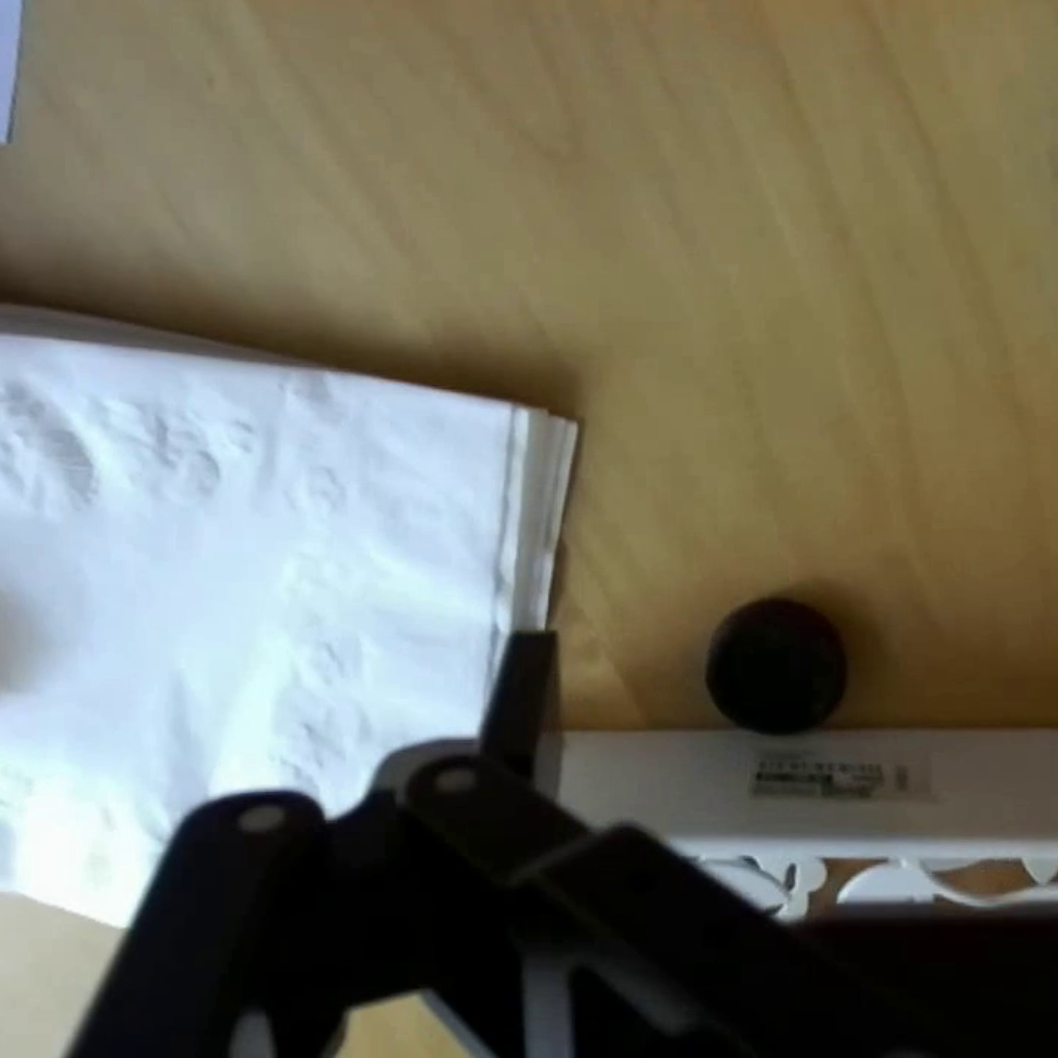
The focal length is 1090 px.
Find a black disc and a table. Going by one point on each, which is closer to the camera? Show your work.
Black disc: at (779, 667), depth ≈ 23.5 cm
Table: at (884, 361), depth ≈ 21.1 cm
Depths: 21.1 < 23.5
Answer: table
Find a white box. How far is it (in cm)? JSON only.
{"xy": [661, 777], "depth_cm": 24.1}
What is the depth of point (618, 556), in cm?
23.8
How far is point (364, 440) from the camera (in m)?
0.228
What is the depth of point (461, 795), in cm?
11.3
